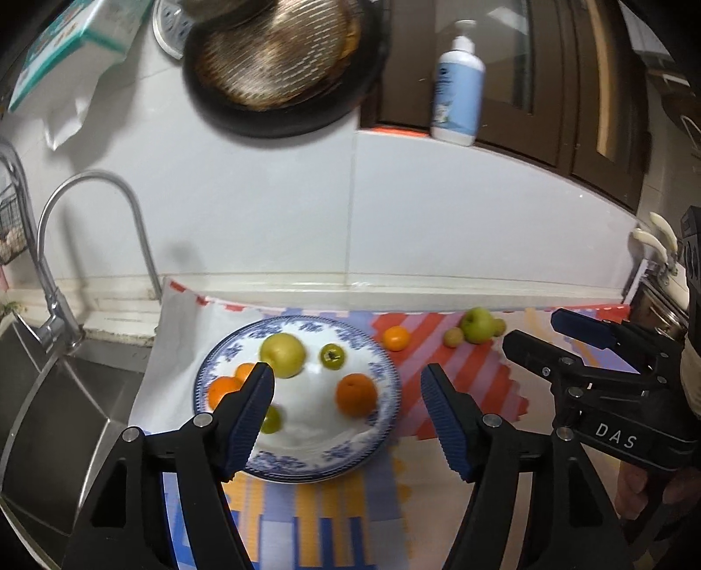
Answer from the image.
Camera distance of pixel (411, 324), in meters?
0.368 m
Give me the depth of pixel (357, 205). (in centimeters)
31.1 cm
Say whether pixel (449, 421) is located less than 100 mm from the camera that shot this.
yes
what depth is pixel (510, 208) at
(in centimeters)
31.5 cm
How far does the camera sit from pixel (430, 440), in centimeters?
22.7 cm
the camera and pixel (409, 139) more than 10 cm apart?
yes
